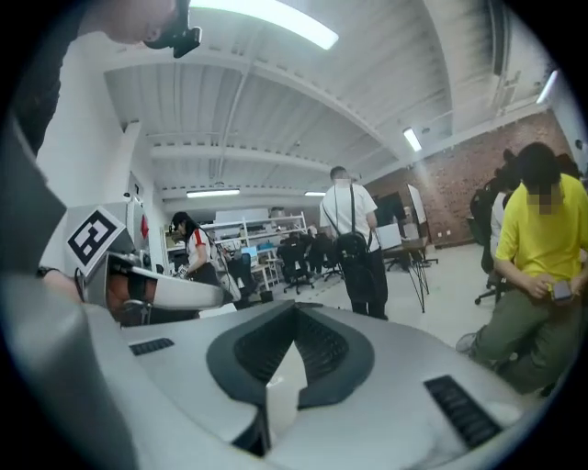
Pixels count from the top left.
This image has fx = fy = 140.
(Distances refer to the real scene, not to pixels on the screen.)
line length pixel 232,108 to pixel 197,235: 150 centimetres
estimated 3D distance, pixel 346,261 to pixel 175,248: 350 centimetres
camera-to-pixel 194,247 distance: 126 centimetres
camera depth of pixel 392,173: 353 centimetres
